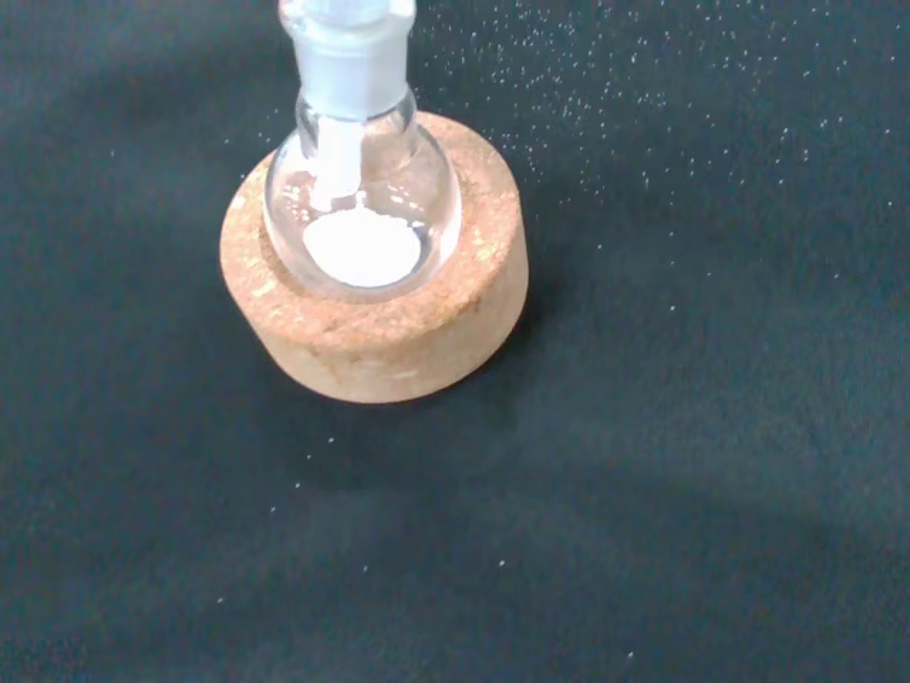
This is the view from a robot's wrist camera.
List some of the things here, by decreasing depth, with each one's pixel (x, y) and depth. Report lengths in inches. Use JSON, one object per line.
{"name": "white powder", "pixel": [360, 246], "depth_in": 8.2}
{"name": "cork ring stand", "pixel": [424, 340], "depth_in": 8.1}
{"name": "clear glass flask", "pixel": [361, 204], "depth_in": 8.0}

